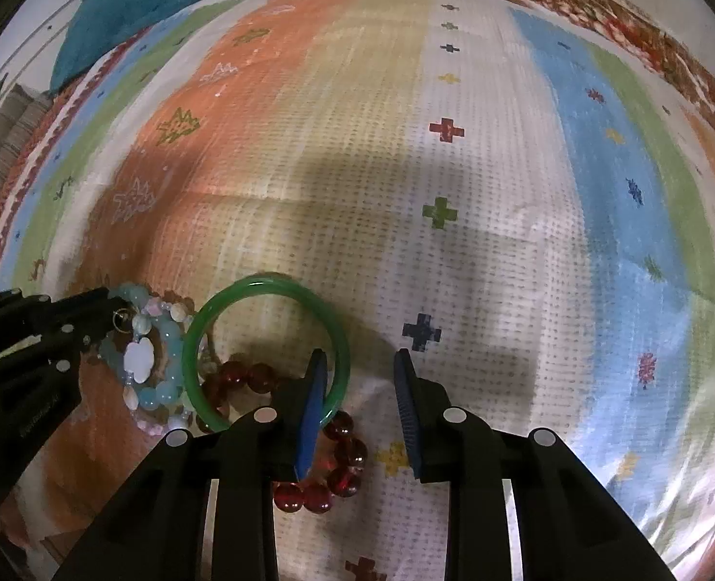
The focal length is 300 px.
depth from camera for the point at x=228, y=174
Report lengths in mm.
149
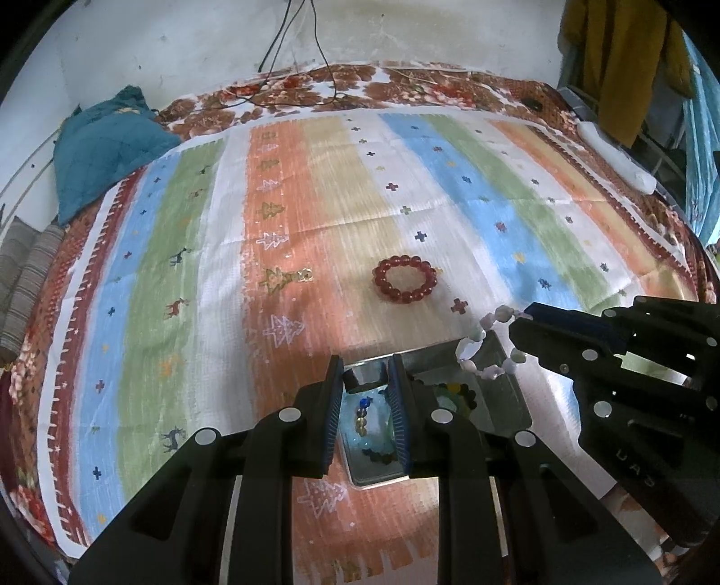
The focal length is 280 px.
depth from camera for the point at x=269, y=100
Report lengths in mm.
612
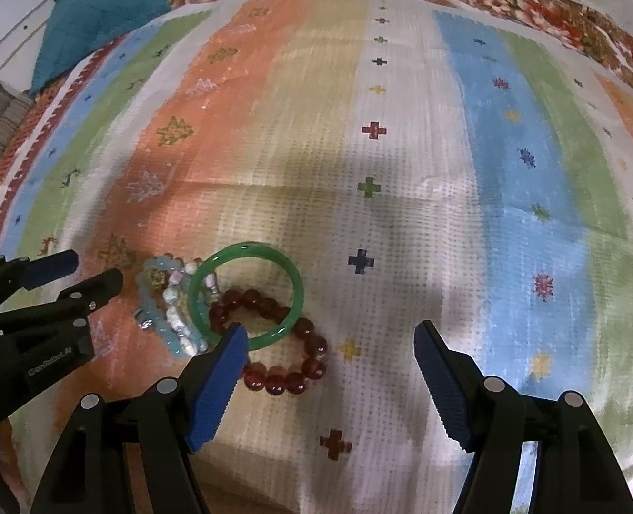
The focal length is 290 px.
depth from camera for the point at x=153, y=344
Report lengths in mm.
172
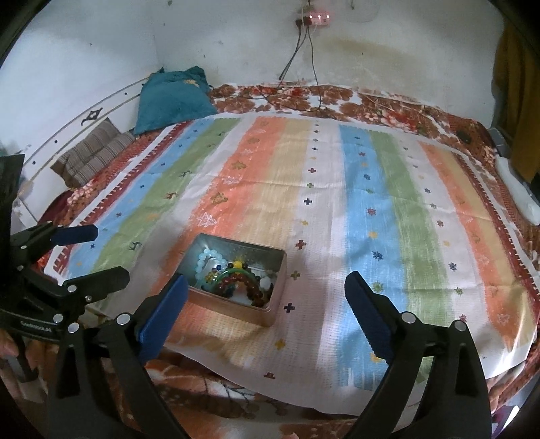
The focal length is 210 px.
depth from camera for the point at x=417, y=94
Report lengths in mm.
727
